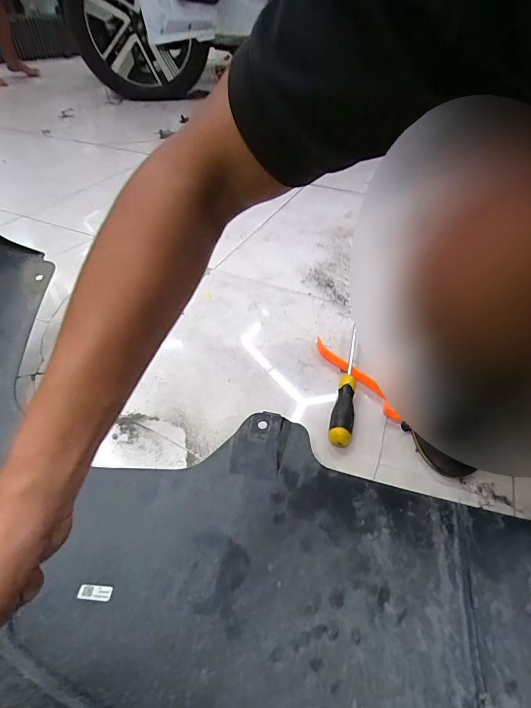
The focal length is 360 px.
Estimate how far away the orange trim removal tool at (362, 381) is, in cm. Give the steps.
Edges: (317, 339), (402, 419)
Real size across the line of sight ≈ 18.7 cm
Size in the image = √((402 − 317)² + (419 − 339)²) = 117 px
Distance from the camera = focal length × real size ÷ size in the image = 360 × 18.7 ÷ 117 = 57.5 cm
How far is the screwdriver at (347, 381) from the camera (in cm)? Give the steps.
Edges: (355, 328), (335, 446)
Real size across the line of sight ≈ 18.6 cm
Size in the image = √((355 − 335)² + (446 − 328)²) = 120 px
Distance from the camera = focal length × real size ÷ size in the image = 360 × 18.6 ÷ 120 = 55.8 cm
